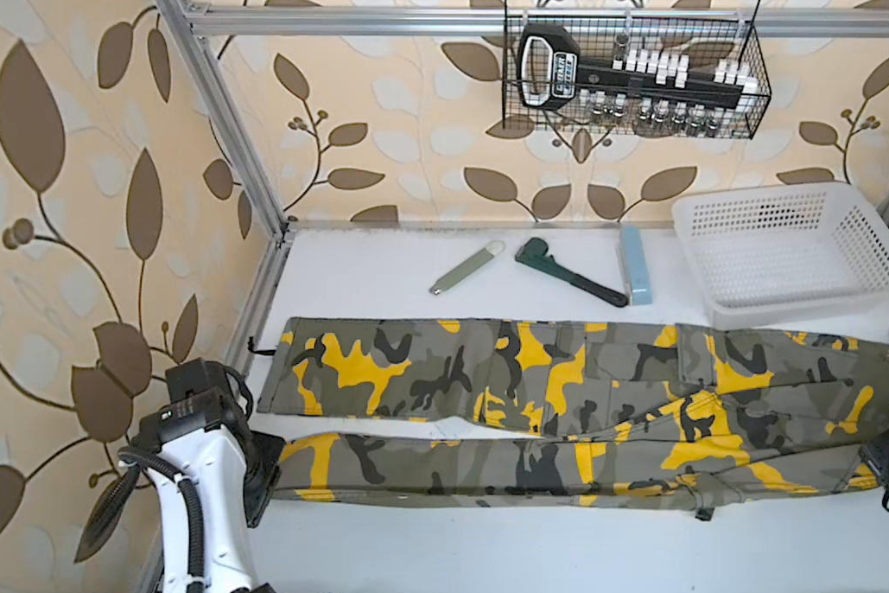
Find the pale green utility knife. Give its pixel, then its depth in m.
(465, 268), 1.164 m
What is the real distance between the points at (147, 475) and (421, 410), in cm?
48.7
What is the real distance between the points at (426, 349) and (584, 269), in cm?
31.8
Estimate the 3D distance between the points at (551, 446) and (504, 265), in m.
0.38
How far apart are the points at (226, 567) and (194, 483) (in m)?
0.09
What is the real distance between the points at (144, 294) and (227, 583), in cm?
58.8
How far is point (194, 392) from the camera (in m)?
0.63
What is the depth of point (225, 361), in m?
1.10
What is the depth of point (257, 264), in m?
1.24
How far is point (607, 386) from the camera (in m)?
1.00
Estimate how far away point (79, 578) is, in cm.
76.0
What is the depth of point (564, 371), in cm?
102.8
